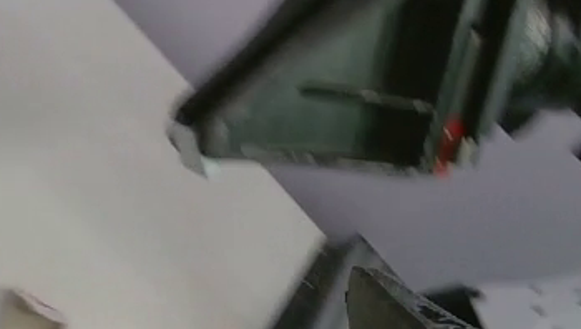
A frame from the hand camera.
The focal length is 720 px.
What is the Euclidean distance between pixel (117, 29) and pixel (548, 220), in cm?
48.6
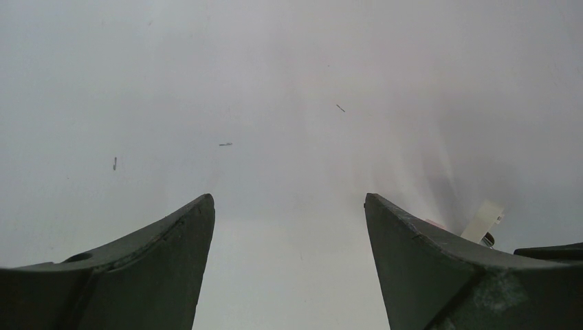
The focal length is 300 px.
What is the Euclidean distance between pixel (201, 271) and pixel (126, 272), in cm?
6.0
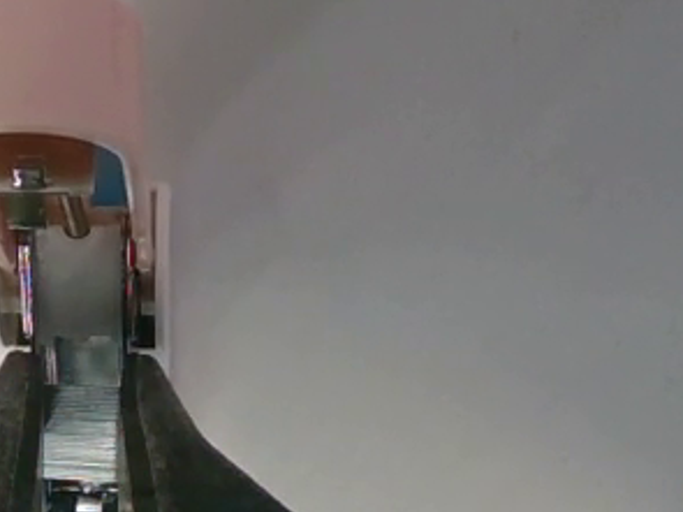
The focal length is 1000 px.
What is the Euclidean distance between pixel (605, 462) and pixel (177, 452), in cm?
10.6
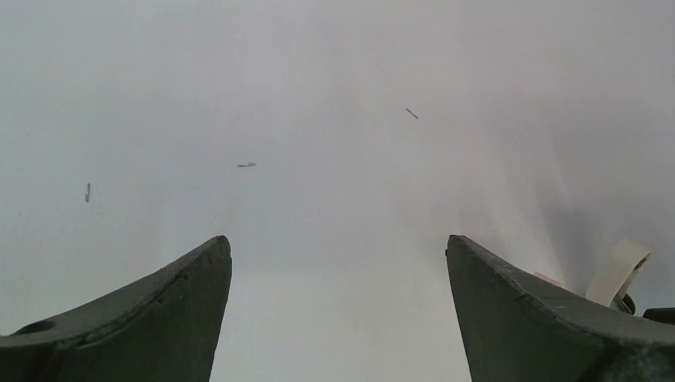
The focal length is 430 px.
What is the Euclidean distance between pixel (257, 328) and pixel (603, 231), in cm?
27.4
